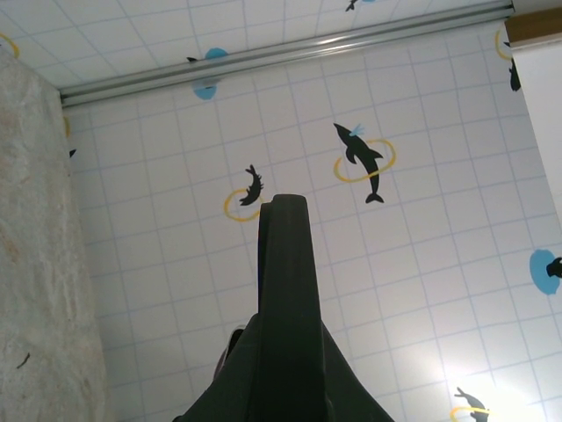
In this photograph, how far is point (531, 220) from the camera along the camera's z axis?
0.721 metres

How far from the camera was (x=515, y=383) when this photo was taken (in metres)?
0.691

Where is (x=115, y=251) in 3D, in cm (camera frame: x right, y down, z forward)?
(-32.9, 7.8, 68.3)

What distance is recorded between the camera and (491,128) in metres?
0.734

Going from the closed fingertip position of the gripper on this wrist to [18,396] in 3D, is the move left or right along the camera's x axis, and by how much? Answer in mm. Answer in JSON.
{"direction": "left", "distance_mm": 307}

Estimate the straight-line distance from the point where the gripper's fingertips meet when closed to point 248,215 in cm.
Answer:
60.8

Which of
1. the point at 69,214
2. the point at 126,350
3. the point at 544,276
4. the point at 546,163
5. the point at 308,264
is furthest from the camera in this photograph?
the point at 546,163

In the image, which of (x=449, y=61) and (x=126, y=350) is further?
(x=449, y=61)

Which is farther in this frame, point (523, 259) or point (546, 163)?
point (546, 163)

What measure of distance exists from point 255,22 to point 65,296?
1.840 ft

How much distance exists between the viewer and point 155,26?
1.870ft

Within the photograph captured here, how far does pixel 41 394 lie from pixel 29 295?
0.411ft

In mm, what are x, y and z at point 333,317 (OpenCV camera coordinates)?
(107, 210, 689)

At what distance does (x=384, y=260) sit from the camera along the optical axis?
0.703 metres

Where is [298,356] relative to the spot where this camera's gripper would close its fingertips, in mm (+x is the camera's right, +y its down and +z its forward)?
(2, -6, -31)

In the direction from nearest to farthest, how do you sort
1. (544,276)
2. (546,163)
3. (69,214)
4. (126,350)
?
(69,214) → (126,350) → (544,276) → (546,163)

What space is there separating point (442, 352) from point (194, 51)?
0.774 meters

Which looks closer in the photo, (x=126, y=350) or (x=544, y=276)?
(x=126, y=350)

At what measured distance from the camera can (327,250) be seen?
70.0cm

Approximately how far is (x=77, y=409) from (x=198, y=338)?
0.747ft

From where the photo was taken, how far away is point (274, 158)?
71.2 cm

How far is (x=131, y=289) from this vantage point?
26.71 inches

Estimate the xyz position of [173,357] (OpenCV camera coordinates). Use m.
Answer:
(-0.209, 0.283, 0.670)

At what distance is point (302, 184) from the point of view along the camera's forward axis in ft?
2.328

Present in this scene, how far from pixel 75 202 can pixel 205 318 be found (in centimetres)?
32.2

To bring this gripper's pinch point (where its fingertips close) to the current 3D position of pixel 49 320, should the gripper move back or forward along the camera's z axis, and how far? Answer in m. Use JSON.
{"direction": "forward", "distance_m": 0.383}

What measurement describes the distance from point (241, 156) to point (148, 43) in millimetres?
263
